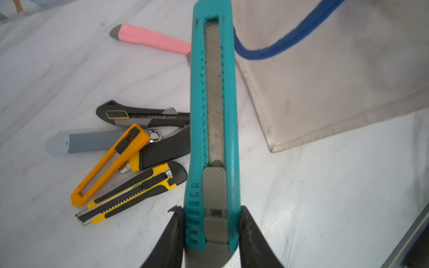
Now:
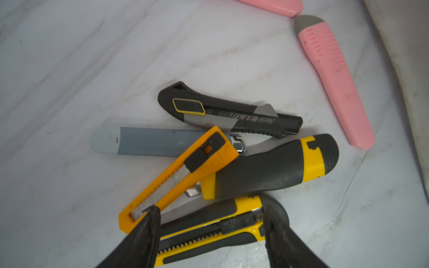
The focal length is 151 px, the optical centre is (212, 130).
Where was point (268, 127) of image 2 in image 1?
[172, 121]
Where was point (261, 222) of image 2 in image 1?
[169, 177]
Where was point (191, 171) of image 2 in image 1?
[120, 154]
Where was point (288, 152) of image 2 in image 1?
[184, 133]
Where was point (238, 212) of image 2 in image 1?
[154, 174]
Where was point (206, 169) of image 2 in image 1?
[129, 150]
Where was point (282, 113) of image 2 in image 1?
[183, 112]
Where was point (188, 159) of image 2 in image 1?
[117, 146]
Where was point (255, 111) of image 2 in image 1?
[163, 112]
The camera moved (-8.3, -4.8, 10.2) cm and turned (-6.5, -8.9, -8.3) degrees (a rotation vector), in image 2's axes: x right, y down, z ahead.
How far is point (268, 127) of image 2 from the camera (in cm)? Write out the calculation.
In image 1: (172, 121)
Lens distortion: small
With the camera's turn undone = (172, 121) rotated by (6.5, 8.9, 8.3) degrees = (199, 100)
Parallax in x = 199 - 268 = -69 px
Pixels from centre = 199 - 212 = -13 px
Depth = (focal length * move right - pixels from centre * move ahead) / parallax = (151 * (-8.3) - (-13) * 10.2) / (-69) = (-1253.3 - (-132.6)) / (-69) = -1120.7 / (-69) = 16.2 cm
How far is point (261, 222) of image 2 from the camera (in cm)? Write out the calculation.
In image 1: (169, 177)
Lens distortion: small, but non-square pixels can throw off triangulation
Depth by eye: about 14.3 cm
